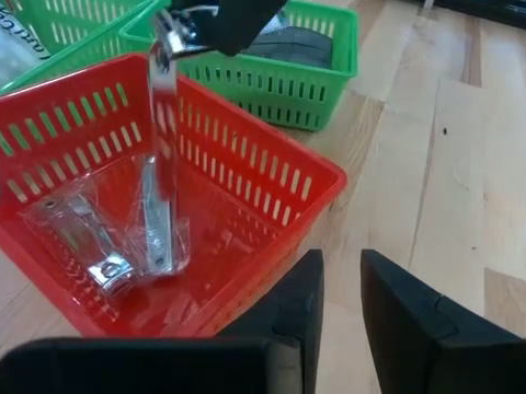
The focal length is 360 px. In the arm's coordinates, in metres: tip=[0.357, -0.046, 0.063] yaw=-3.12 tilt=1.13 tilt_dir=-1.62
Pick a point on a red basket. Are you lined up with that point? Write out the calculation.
Red basket: pixel (55, 131)
Where the gripper would land if it went straight down: (315, 354)
Gap right in the image ≈ -0.143 m
Gap up in the image ≈ 0.093 m
Image right, in the arm's axes = (cos(yaw), sin(yaw)) = (cos(-3.12), sin(-3.12)) = (-1.000, -0.022)
Image up, in the arm's axes = (-sin(yaw), cos(yaw)) = (0.022, -1.000)
Move = gap right × image right + gap up × image up = -0.143 × (-1.000, -0.022) + 0.093 × (0.022, -1.000) = (0.145, -0.090) m
New position = tip + move = (0.357, -0.046) + (0.145, -0.090) = (0.502, -0.136) m
Distance to move = √(0.145² + (-0.090)²) = 0.171 m
Lined up (within 0.02 m)? 0.171 ≥ 0.02, so no
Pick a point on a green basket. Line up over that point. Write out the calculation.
Green basket: pixel (288, 92)
Where the gripper would land if it went straight down: (315, 354)
Gap right in the image ≈ -0.024 m
Gap up in the image ≈ 0.158 m
Image right, in the arm's axes = (cos(yaw), sin(yaw)) = (cos(-3.12), sin(-3.12)) = (-1.000, -0.022)
Image up, in the arm's axes = (-sin(yaw), cos(yaw)) = (0.022, -1.000)
Move = gap right × image right + gap up × image up = -0.024 × (-1.000, -0.022) + 0.158 × (0.022, -1.000) = (0.027, -0.157) m
New position = tip + move = (0.357, -0.046) + (0.027, -0.157) = (0.384, -0.203) m
Distance to move = √(0.027² + (-0.157)²) = 0.159 m
Lined up to begin with (within 0.02 m)? 0.159 ≥ 0.02, so no
